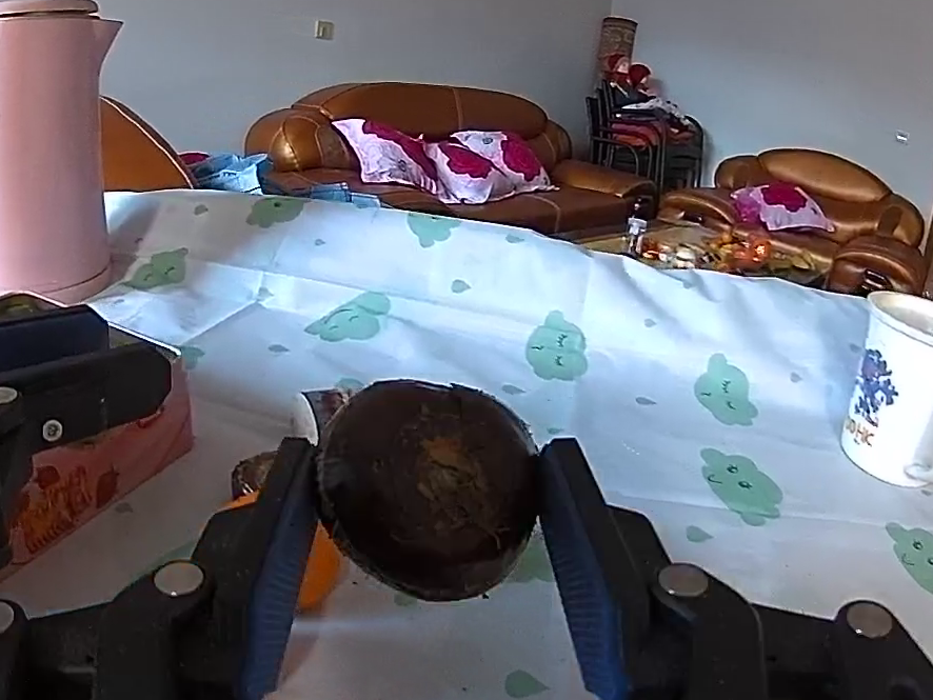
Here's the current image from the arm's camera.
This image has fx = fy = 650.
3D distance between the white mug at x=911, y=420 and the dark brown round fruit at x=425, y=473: 13 inches
